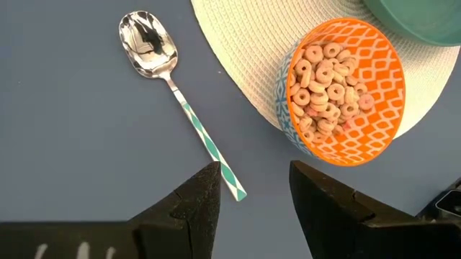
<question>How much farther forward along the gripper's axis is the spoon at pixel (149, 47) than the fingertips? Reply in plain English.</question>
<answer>To be level with the spoon at pixel (149, 47), the gripper must still advance 4.0 in.</answer>
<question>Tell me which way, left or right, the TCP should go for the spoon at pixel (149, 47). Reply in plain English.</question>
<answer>Aligning the TCP with the spoon at pixel (149, 47) requires a shift to the left.</answer>
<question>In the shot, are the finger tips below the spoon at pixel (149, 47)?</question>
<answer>Yes.</answer>
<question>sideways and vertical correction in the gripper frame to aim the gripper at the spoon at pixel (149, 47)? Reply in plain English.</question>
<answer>Aligning the claw with the spoon at pixel (149, 47) in gripper coordinates takes 3.0 in left and 2.2 in up.</answer>
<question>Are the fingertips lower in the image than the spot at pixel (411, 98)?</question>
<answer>Yes.</answer>
